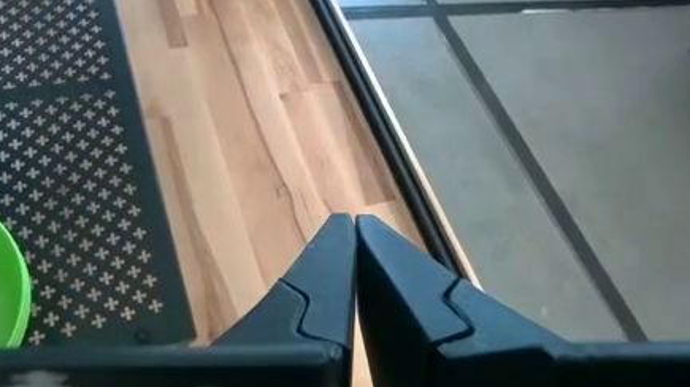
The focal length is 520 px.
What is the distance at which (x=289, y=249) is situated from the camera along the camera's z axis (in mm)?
520

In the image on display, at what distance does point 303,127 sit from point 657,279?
1.712m

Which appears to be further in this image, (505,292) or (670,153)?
(670,153)

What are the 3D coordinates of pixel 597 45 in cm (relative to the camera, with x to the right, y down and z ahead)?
(119.6, -70.7, 246.8)

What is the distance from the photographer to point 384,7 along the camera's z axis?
6.960 feet

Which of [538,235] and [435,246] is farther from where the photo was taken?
[538,235]

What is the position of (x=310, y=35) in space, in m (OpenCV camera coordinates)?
(-0.047, -0.210, 0.674)

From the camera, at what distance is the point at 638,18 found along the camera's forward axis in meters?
2.701

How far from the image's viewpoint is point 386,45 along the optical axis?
6.563 feet

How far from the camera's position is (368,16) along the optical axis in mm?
2059

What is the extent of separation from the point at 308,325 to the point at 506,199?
1825 mm

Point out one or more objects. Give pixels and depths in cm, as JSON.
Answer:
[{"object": "metal frame rail", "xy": [365, 78], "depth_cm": 65.2}]

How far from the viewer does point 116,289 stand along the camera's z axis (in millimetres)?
306

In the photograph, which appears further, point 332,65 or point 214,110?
point 332,65

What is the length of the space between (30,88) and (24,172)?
0.068 metres

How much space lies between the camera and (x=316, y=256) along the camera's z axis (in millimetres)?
85

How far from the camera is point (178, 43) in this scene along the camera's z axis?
1.963ft

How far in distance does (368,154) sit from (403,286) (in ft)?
1.765
